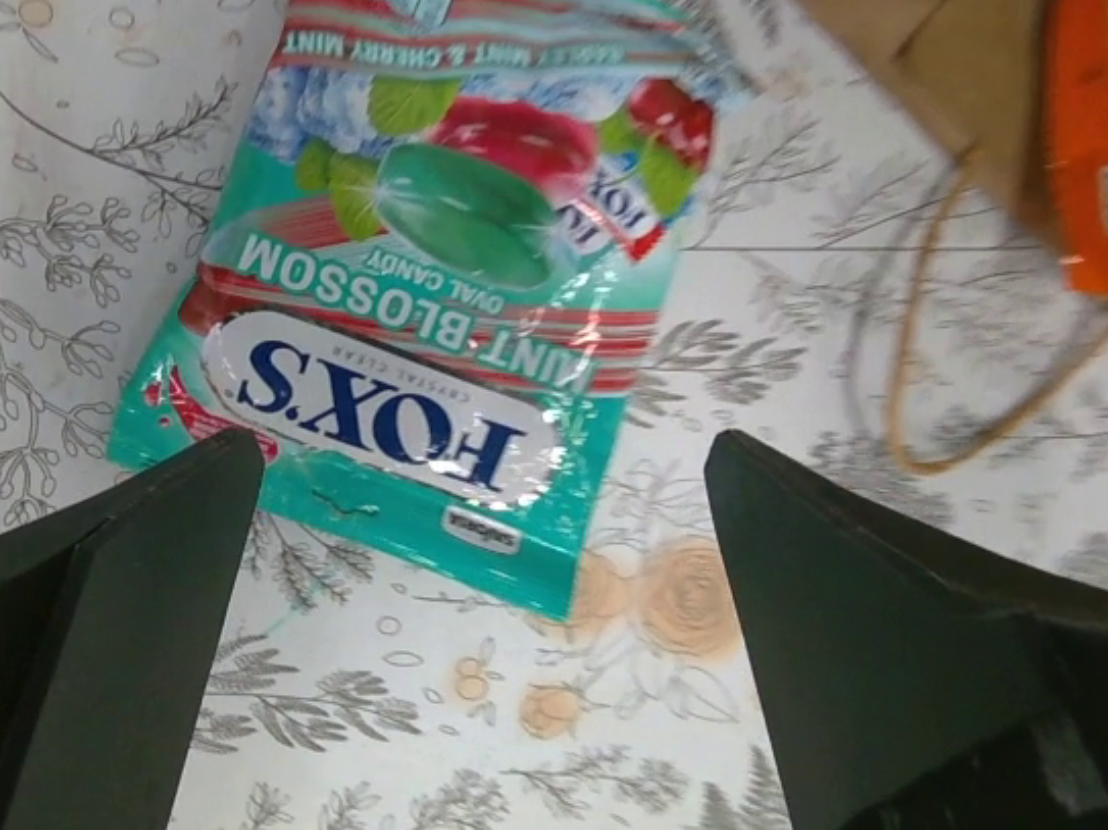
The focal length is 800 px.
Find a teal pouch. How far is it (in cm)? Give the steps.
Location: (421, 300)
Endpoints: (235, 159), (658, 310)
Apparent size = sqrt((658 - 235)^2 + (310 - 159)^2) = 449 px
True size: about 12.0 cm
Distance from the camera = focal length * true size / apparent size = 800 * 12.0 / 449 = 21.4 cm
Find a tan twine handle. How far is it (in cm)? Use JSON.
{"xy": [925, 468], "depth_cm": 25.8}
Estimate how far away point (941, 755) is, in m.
0.075
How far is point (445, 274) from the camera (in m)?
0.207
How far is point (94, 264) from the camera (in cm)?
22.1
